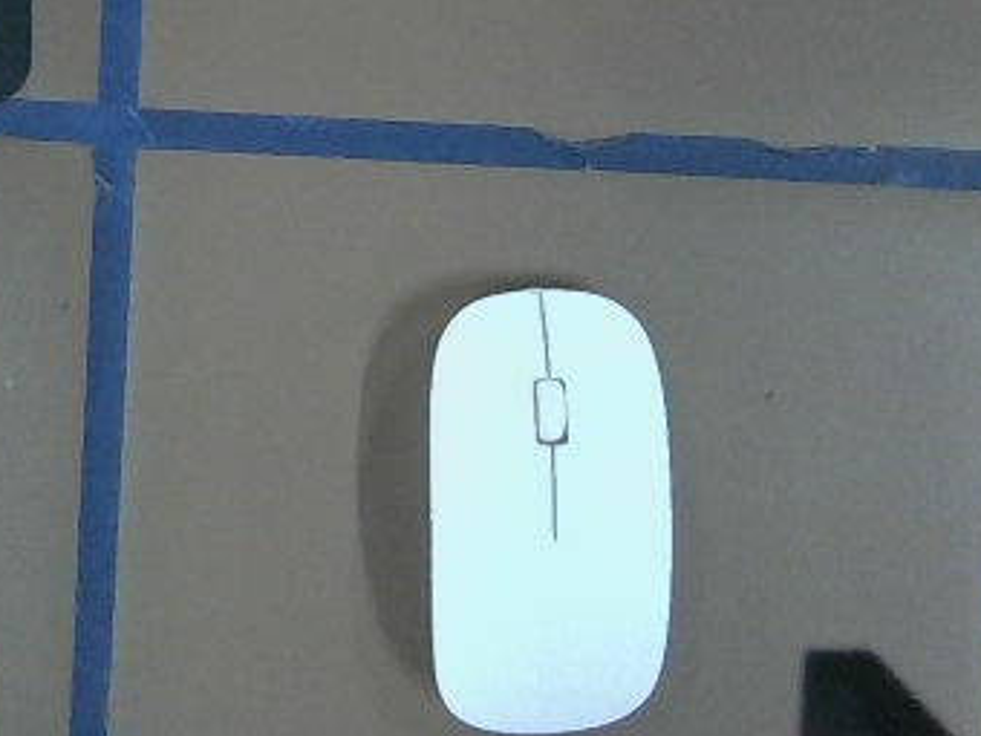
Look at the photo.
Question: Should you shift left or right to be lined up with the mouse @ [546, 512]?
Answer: right

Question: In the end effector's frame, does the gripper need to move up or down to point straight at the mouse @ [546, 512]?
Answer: down

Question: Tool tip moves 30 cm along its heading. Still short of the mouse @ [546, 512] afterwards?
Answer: no

